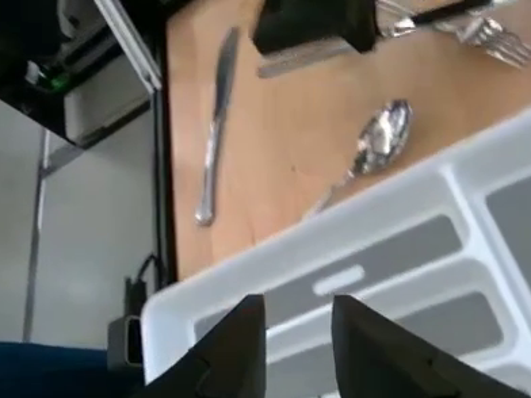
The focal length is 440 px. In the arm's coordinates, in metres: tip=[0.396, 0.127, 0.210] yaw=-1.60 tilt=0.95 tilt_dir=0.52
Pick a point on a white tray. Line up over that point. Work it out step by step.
White tray: pixel (512, 248)
Going straight down, the gripper lands at: (476, 383)
Offset right in the picture ≈ 0.036 m
Offset up in the picture ≈ 0.079 m
Picture right, in the arm's axes = (cos(yaw), sin(yaw)) = (cos(-1.60), sin(-1.60)) = (-0.029, -1.000)
Picture up, in the arm's axes = (-sin(yaw), cos(yaw)) = (1.000, -0.029)
Move = offset right × picture right + offset up × picture up = 0.036 × (-0.029, -1.000) + 0.079 × (1.000, -0.029) = (0.078, -0.038) m
New position = tip + move = (0.396, 0.127) + (0.078, -0.038) = (0.474, 0.089) m
Distance to move = √(0.078² + (-0.038)²) = 0.087 m
Lined up before the move (within 0.02 m)? 0.087 ≥ 0.02, so no
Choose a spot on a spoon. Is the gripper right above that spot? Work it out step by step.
Spoon: pixel (384, 136)
Going straight down, the gripper lands at: (476, 383)
Offset right in the picture ≈ -0.028 m
Offset up in the picture ≈ 0.178 m
Picture right, in the arm's axes = (cos(yaw), sin(yaw)) = (cos(-1.60), sin(-1.60)) = (-0.029, -1.000)
Picture up, in the arm's axes = (-sin(yaw), cos(yaw)) = (1.000, -0.029)
Move = offset right × picture right + offset up × picture up = -0.028 × (-0.029, -1.000) + 0.178 × (1.000, -0.029) = (0.179, 0.023) m
New position = tip + move = (0.396, 0.127) + (0.179, 0.023) = (0.575, 0.150) m
Distance to move = √(0.179² + 0.023²) = 0.180 m
Lined up (within 0.02 m)? 0.180 ≥ 0.02, so no
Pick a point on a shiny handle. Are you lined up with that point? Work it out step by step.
Shiny handle: pixel (209, 187)
Going straight down, the gripper lands at: (476, 383)
Offset right in the picture ≈ -0.208 m
Offset up in the picture ≈ 0.198 m
Picture right, in the arm's axes = (cos(yaw), sin(yaw)) = (cos(-1.60), sin(-1.60)) = (-0.029, -1.000)
Picture up, in the arm's axes = (-sin(yaw), cos(yaw)) = (1.000, -0.029)
Move = offset right × picture right + offset up × picture up = -0.208 × (-0.029, -1.000) + 0.198 × (1.000, -0.029) = (0.204, 0.202) m
New position = tip + move = (0.396, 0.127) + (0.204, 0.202) = (0.600, 0.329) m
Distance to move = √(0.204² + 0.202²) = 0.287 m
Lined up (within 0.02 m)? 0.287 ≥ 0.02, so no
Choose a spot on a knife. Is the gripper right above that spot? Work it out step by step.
Knife: pixel (226, 60)
Going straight down, the gripper lands at: (476, 383)
Offset right in the picture ≈ -0.185 m
Offset up in the picture ≈ 0.348 m
Picture right, in the arm's axes = (cos(yaw), sin(yaw)) = (cos(-1.60), sin(-1.60)) = (-0.029, -1.000)
Picture up, in the arm's axes = (-sin(yaw), cos(yaw)) = (1.000, -0.029)
Move = offset right × picture right + offset up × picture up = -0.185 × (-0.029, -1.000) + 0.348 × (1.000, -0.029) = (0.353, 0.175) m
New position = tip + move = (0.396, 0.127) + (0.353, 0.175) = (0.749, 0.302) m
Distance to move = √(0.353² + 0.175²) = 0.394 m
Lined up (within 0.02 m)? 0.394 ≥ 0.02, so no
